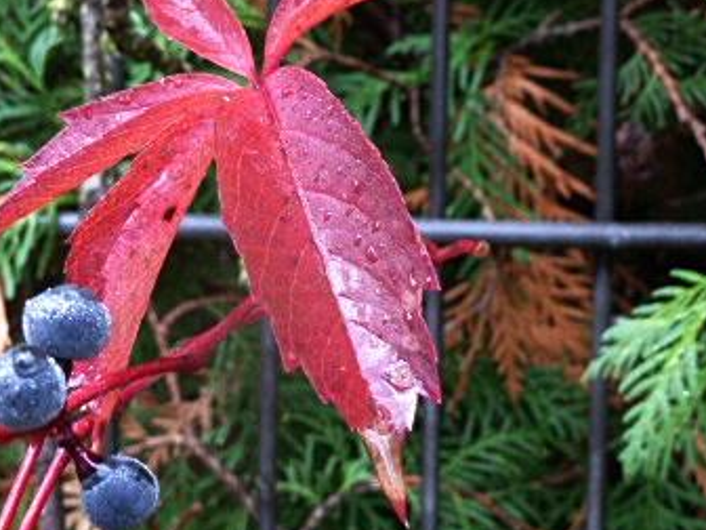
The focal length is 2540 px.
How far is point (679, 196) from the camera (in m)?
0.817
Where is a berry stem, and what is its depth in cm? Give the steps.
Location: (169, 360)
Edges: (68, 409), (261, 312)
Size in the image = sqrt((261 - 68)^2 + (409 - 312)^2) = 216 px
True size: about 3.3 cm
Depth = focal length * true size / size in the image = 2540 * 3.3 / 216 = 38.8 cm
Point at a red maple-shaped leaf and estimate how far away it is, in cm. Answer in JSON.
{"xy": [307, 133], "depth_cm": 36.5}
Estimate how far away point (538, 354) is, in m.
0.772
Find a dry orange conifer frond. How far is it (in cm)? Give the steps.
Location: (526, 282)
Edges: (517, 392), (538, 64)
Size in the image = sqrt((538 - 517)^2 + (392 - 64)^2) = 329 px
True size: about 9.9 cm
Depth = focal length * true size / size in the image = 2540 * 9.9 / 329 = 76.4 cm
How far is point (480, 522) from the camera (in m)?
0.764
